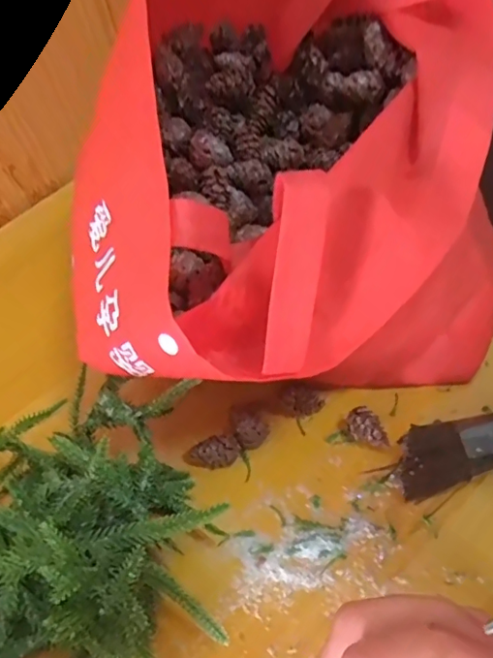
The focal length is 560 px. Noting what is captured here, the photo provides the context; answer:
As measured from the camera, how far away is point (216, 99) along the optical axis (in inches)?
18.77

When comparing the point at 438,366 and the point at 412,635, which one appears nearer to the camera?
the point at 412,635

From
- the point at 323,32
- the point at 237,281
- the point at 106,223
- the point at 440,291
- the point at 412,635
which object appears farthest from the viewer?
the point at 323,32

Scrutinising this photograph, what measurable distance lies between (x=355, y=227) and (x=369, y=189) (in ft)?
0.068

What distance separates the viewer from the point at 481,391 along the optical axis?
0.494 meters

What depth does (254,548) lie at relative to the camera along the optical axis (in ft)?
1.159

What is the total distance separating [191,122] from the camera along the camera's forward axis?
47.6cm

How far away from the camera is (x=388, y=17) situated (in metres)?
0.456

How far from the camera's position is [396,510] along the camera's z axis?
0.355m

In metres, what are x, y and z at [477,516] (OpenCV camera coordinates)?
(0.155, 0.125, 0.344)

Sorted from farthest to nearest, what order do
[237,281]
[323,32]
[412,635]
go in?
[323,32] > [237,281] > [412,635]

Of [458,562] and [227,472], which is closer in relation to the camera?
[458,562]

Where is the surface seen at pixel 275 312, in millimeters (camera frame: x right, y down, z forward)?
(16, -6, 290)

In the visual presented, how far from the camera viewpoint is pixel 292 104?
48.3 cm

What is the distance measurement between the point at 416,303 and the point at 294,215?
14.6 cm

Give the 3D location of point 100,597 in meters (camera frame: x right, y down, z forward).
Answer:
(-0.072, 0.134, 0.263)

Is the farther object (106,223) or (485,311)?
(485,311)

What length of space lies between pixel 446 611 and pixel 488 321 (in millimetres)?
290

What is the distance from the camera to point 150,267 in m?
0.295

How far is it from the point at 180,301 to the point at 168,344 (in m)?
0.085

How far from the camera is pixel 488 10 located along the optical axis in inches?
16.46

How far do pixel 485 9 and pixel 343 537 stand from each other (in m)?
0.372

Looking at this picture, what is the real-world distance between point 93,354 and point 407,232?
0.625ft
